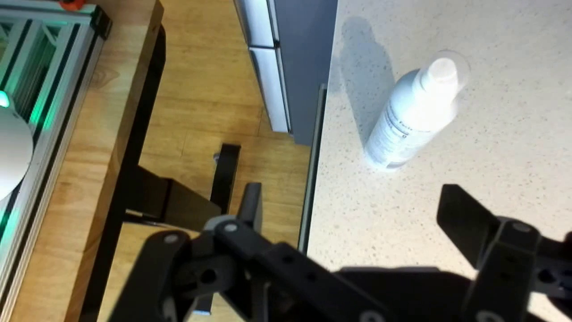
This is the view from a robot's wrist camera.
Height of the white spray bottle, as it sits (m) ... 0.18
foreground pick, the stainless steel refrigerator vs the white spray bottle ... white spray bottle
